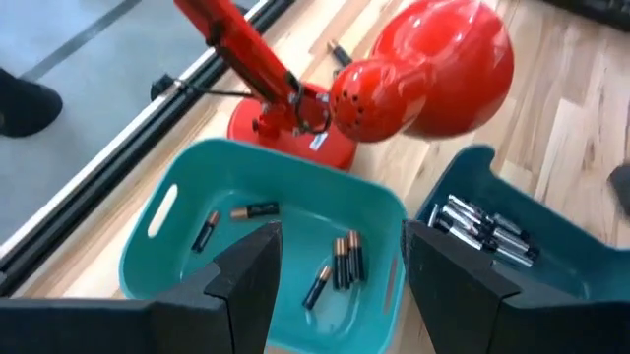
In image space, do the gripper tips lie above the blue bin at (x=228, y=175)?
no
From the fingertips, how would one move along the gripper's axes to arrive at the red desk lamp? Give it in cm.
6.5 to the right, then 3.9 up, then 13.4 forward
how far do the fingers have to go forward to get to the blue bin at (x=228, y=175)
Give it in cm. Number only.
21.1
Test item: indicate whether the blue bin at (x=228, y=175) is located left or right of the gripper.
left
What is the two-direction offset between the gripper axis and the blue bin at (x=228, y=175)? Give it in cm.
10.1 to the left, then 5.1 down
